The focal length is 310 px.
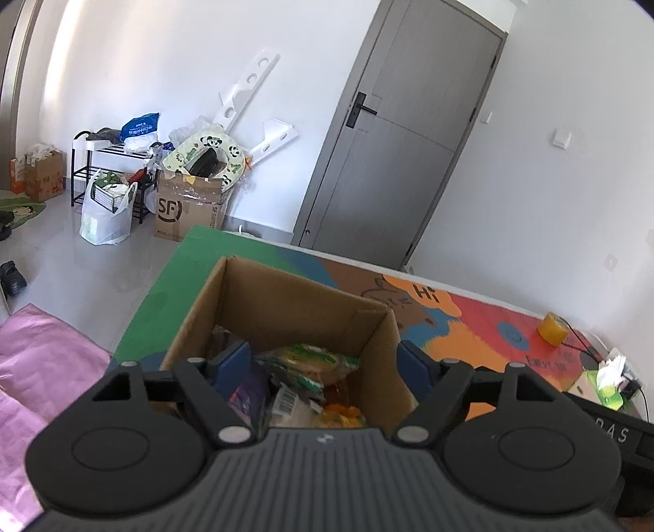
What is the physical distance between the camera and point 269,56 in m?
1.37

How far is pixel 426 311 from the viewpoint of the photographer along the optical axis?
1.615ft

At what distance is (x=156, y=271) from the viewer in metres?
1.38

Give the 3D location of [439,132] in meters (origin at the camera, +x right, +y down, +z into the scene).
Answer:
(0.740, -0.902, 1.711)

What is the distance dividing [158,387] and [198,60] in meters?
1.90

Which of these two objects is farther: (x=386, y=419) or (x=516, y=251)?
(x=516, y=251)

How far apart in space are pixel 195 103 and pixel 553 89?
6.452 ft

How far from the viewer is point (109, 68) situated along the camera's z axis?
1235 mm

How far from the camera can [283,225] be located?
198.0 centimetres

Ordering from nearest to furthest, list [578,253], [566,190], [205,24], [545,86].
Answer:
1. [578,253]
2. [566,190]
3. [545,86]
4. [205,24]

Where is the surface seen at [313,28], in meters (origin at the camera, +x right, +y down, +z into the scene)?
(-0.061, -1.383, 1.311)

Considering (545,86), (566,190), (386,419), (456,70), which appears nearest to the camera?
(386,419)

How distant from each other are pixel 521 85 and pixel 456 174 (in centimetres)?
76.3

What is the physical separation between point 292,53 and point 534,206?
4.904ft

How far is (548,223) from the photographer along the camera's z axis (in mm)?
1026

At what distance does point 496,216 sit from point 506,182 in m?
0.19

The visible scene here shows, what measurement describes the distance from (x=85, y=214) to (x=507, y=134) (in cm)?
237.6

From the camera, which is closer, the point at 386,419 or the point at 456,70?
the point at 386,419

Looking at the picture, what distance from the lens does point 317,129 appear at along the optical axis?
1658mm

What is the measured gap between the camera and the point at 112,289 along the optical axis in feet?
3.82

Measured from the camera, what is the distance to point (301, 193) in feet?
6.13

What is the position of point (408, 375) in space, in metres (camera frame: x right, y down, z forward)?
(0.037, 0.045, 0.128)

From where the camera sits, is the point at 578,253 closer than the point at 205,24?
Yes
